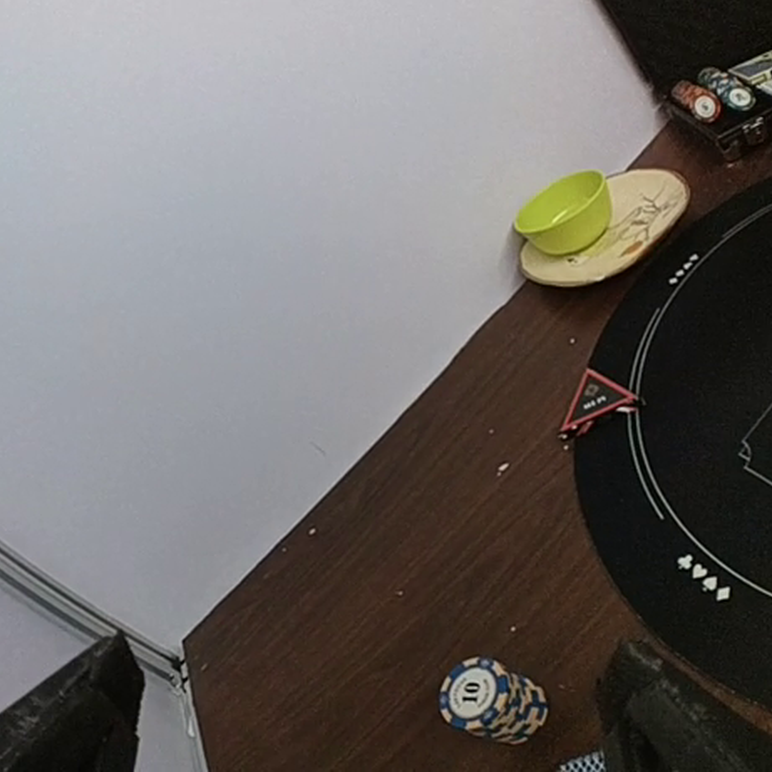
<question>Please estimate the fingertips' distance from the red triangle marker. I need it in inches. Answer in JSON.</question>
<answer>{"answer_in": 14.0}</answer>
